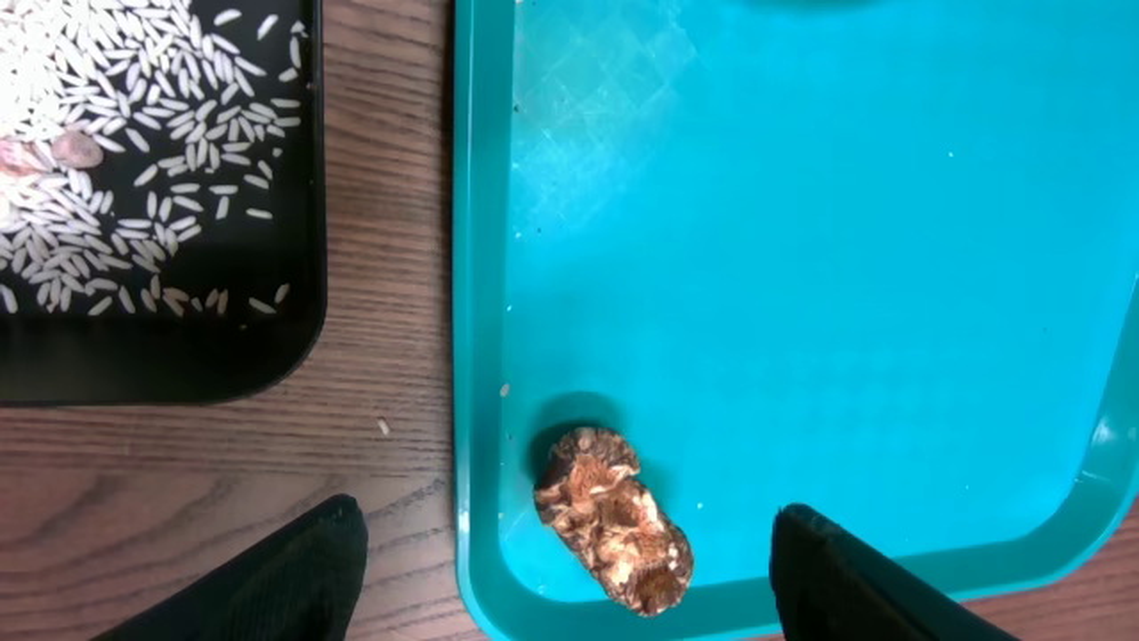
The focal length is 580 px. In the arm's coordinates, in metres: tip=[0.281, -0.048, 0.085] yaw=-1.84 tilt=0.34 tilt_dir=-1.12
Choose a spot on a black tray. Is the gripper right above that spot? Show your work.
Black tray: pixel (116, 358)
Going straight down, the gripper lands at: (494, 365)
Offset right in the picture ≈ -0.097 m
Offset up in the picture ≈ 0.012 m
Picture right, in the arm's axes = (cos(yaw), sin(yaw)) = (cos(-1.84), sin(-1.84)) = (-0.266, -0.964)
Picture up, in the arm's axes = (-sin(yaw), cos(yaw)) = (0.964, -0.266)
Move = offset right × picture right + offset up × picture up = -0.097 × (-0.266, -0.964) + 0.012 × (0.964, -0.266) = (0.037, 0.090) m
Target = tip + move = (0.281, -0.048) + (0.037, 0.090) = (0.318, 0.042) m
Length of the move = √(0.037² + 0.090²) = 0.097 m
Lined up (within 0.02 m)? 0.097 ≥ 0.02, so no
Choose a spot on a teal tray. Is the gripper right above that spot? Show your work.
Teal tray: pixel (796, 194)
Going straight down, the gripper lands at: (494, 365)
Offset right in the picture ≈ 0.104 m
Offset up in the picture ≈ 0.052 m
Picture right, in the arm's axes = (cos(yaw), sin(yaw)) = (cos(-1.84), sin(-1.84)) = (-0.266, -0.964)
Picture up, in the arm's axes = (-sin(yaw), cos(yaw)) = (0.964, -0.266)
Move = offset right × picture right + offset up × picture up = 0.104 × (-0.266, -0.964) + 0.052 × (0.964, -0.266) = (0.022, -0.114) m
Target = tip + move = (0.281, -0.048) + (0.022, -0.114) = (0.303, -0.162) m
Length of the move = √(0.022² + (-0.114)²) = 0.116 m
Lined up (within 0.02 m)? 0.116 ≥ 0.02, so no
